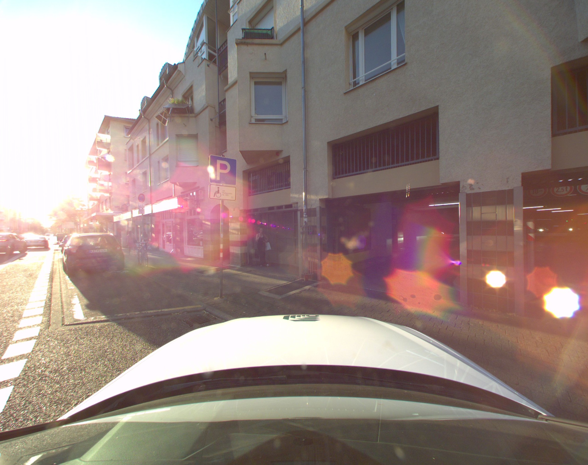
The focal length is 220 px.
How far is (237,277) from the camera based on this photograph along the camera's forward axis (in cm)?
699

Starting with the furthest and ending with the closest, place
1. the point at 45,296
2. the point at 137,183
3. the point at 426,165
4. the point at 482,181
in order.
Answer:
the point at 137,183, the point at 45,296, the point at 426,165, the point at 482,181

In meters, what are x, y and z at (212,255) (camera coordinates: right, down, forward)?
(-4.16, 1.15, 10.68)

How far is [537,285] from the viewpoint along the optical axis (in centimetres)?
506

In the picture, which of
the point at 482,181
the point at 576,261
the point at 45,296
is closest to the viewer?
the point at 482,181

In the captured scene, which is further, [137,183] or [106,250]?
[137,183]

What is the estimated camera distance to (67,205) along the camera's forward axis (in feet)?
86.0

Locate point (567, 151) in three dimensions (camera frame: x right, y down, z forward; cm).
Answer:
(407, -119, 333)

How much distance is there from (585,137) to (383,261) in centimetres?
628

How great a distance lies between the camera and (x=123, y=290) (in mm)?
5885

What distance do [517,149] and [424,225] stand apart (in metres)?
10.8

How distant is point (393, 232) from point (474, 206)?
7755 mm

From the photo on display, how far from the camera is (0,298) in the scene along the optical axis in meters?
5.41

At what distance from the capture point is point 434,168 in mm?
4484

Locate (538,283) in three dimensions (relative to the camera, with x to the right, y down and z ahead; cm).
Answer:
(572, 122, 523)

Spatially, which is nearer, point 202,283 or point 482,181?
point 482,181

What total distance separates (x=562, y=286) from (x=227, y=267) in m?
9.67

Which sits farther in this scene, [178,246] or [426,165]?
[178,246]

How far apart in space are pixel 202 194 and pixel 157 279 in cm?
510

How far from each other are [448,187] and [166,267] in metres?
10.2

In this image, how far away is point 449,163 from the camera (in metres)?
4.18

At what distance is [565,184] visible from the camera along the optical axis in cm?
445

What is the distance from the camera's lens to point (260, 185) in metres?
10.3
